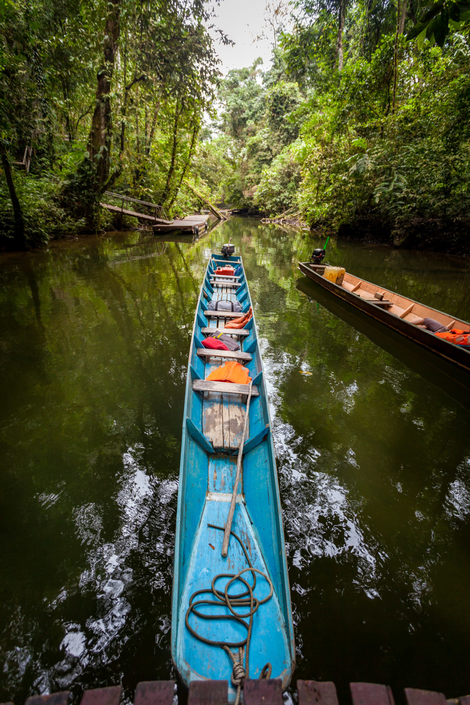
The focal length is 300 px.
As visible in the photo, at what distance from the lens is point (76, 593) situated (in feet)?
7.39

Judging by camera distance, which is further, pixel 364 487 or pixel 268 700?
pixel 364 487

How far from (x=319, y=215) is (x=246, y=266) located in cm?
1056

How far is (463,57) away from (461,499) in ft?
57.5

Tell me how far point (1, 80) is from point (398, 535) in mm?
13397

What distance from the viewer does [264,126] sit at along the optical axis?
3241 cm

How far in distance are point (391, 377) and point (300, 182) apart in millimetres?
23923

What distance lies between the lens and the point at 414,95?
1450cm

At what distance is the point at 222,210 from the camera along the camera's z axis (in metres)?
41.7

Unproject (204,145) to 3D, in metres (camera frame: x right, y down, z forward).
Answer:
(-2.81, -19.14, 28.25)

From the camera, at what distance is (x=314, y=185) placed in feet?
65.2

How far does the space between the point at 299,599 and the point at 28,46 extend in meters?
16.1

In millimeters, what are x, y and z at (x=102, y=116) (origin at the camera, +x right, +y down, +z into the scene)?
(-5591, -9938, 12820)

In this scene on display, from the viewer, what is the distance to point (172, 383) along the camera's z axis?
4809mm

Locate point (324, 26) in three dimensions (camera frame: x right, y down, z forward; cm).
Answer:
(527, -1930, 1803)

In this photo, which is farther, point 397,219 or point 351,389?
point 397,219

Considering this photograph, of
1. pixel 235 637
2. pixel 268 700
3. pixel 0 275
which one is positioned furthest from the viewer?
pixel 0 275

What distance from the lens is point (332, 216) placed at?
68.5 feet

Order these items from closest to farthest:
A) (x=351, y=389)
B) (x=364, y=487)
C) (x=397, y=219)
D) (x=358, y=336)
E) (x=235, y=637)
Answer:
1. (x=235, y=637)
2. (x=364, y=487)
3. (x=351, y=389)
4. (x=358, y=336)
5. (x=397, y=219)

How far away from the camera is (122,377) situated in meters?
4.87

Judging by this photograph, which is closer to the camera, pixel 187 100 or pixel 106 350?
pixel 106 350

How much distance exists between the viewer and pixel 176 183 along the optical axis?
20.6m

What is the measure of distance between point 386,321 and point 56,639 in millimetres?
7259
